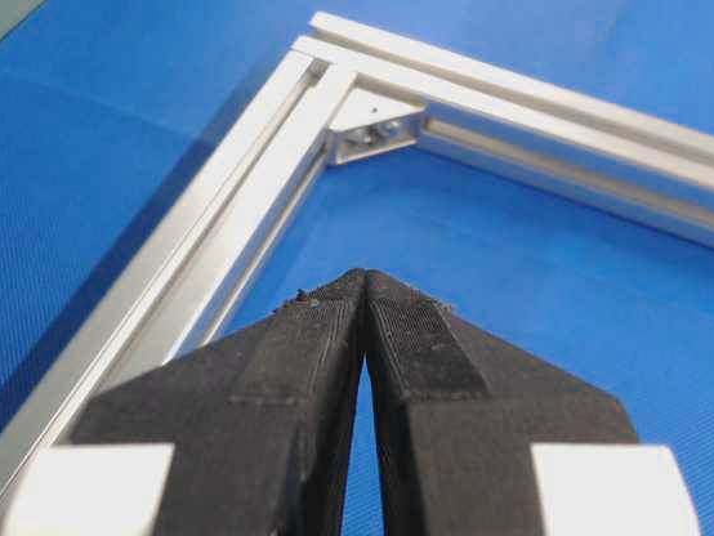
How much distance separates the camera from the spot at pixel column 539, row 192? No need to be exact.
32 cm
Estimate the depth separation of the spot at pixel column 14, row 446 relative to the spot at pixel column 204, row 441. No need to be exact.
13 cm
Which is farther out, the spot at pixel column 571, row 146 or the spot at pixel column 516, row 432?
The spot at pixel column 571, row 146
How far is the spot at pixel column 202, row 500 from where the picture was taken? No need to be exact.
6 cm
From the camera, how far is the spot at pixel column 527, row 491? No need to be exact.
6 cm
